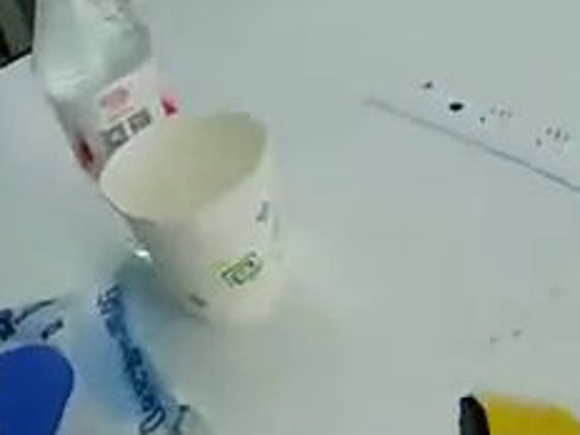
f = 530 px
Direction check: does moving the bottle to the paper cup mean going left or right in the image?
Answer: right
Is the paper cup narrow enough relative to a 0.04 m gripper opening? (yes/no)
Answer: no
If the paper cup were slid to the bottle, which way would it move in the image, down or up?
Answer: up
